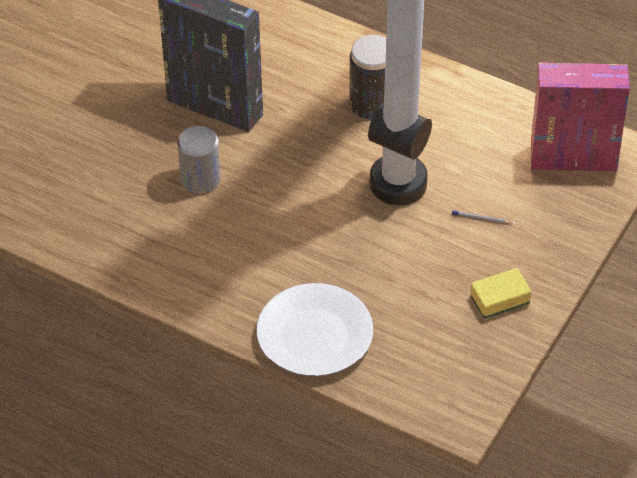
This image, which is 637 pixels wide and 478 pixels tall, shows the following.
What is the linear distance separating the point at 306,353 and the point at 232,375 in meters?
1.076

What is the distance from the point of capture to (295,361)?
144.55 inches

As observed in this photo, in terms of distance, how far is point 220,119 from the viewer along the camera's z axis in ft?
13.258

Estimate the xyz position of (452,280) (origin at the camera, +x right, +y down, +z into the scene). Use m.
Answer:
(0.237, 0.073, 3.795)

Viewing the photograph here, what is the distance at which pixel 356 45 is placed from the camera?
3966 mm

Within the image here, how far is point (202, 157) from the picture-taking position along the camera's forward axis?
3850mm

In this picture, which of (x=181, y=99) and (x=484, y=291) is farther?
(x=181, y=99)

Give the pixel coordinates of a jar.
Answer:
(367, 75)

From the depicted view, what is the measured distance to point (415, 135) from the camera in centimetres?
377.5

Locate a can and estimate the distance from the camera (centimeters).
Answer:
(199, 159), 385.3 centimeters

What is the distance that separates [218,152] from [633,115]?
1.666 metres

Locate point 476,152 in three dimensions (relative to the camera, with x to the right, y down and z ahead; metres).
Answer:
(0.293, -0.160, 3.990)

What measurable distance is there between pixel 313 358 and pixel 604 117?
2.270ft

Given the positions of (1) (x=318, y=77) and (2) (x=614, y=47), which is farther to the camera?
(2) (x=614, y=47)

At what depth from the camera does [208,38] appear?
12.748 feet

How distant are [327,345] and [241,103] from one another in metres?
0.536

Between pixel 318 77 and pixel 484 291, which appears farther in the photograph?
pixel 318 77

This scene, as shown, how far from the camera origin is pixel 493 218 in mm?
3876

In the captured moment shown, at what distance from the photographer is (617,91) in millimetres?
3792
